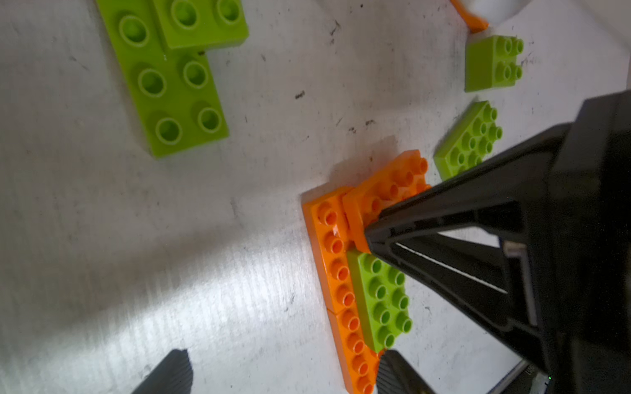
Measure how far pixel <215, 183> and the lime brick at <382, 303> are from each other. Measure in cm. Leave out the unit.
Answer:
11.6
Measure how far the long orange strip at <342, 299> and pixel <397, 152> are from each other. Measure in cm. Leave out the unit.
Answer:
9.5
Measure how far pixel <9, 342> and pixel <378, 106> are from each other. Measure in cm. Leave out the unit.
Answer:
19.8
Measure how far pixel <41, 27> and pixel <193, 388> are from each other. Measure in cm. Leave out the unit.
Answer:
15.0
Which is closest to the camera between the lime brick at <382, 303> and pixel <193, 388>?
Answer:
pixel <193, 388>
